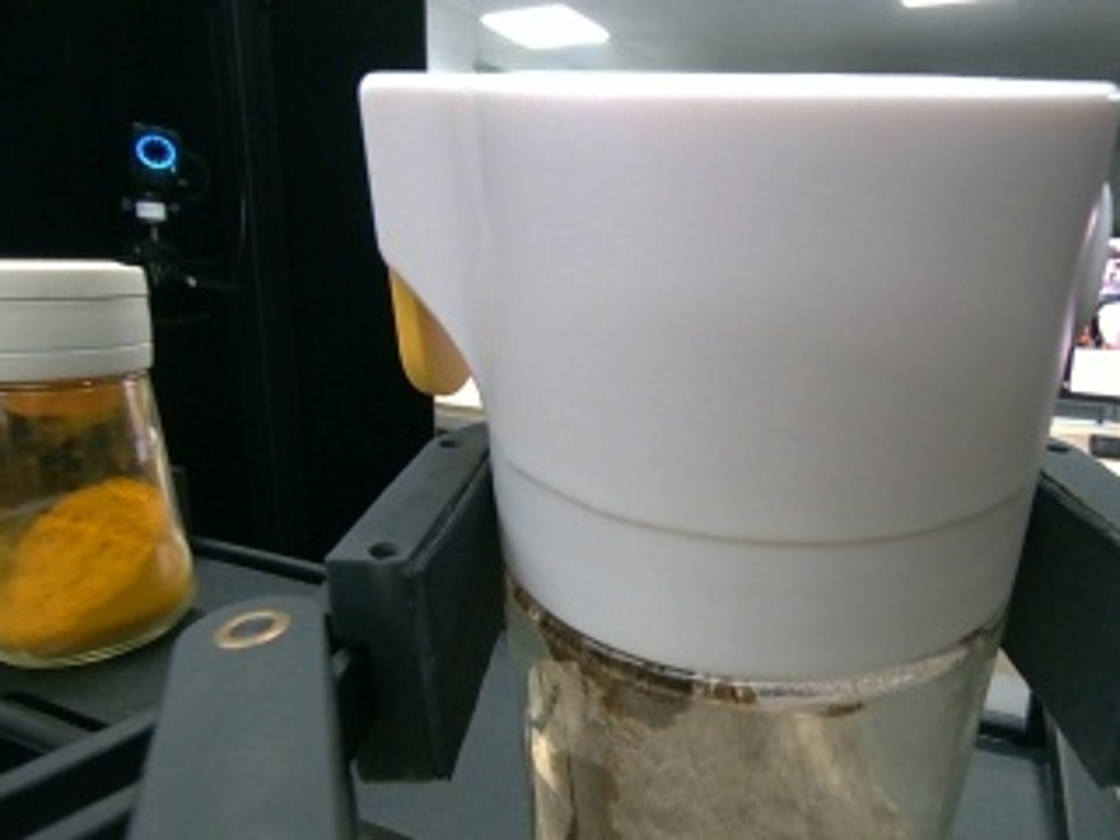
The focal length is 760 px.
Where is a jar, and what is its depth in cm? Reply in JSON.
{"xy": [75, 558], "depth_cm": 23.5}
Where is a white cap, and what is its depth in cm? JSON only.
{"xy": [40, 320], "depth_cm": 22.2}
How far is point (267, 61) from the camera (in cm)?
111.0
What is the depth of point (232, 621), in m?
0.067
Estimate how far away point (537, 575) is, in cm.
7.4
